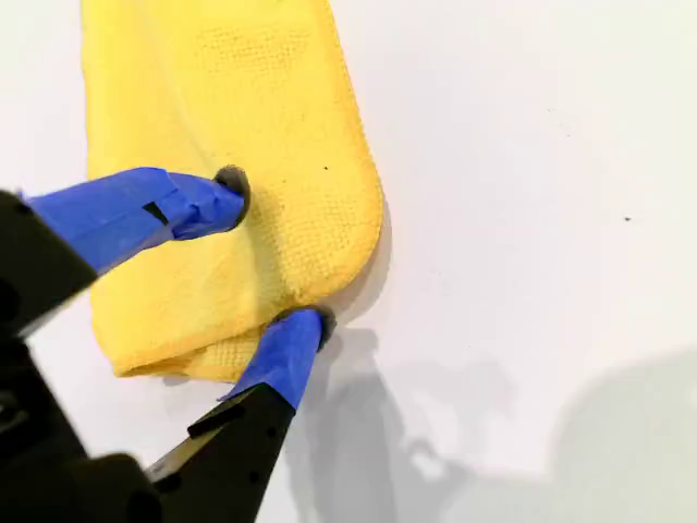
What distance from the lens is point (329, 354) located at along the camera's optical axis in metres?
0.16

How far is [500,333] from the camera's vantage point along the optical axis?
0.429 ft

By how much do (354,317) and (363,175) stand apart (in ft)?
0.14

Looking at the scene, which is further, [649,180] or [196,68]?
[196,68]

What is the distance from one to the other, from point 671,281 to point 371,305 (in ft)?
0.25

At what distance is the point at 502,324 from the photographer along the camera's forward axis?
0.428 ft

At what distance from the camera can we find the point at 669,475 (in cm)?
11.5

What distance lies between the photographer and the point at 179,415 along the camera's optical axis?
7.60 inches

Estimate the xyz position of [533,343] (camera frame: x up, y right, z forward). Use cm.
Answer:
(-2.1, 4.6, 12.7)

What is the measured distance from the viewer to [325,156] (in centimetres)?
14.2

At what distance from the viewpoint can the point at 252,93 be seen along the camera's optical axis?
150 mm

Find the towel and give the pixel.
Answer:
[218,87]

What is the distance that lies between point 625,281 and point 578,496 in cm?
5.5

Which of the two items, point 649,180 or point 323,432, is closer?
point 649,180

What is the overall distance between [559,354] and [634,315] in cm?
2.0

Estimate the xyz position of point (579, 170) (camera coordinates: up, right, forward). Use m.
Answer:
(0.022, 0.056, 0.121)

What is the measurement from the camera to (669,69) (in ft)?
0.36
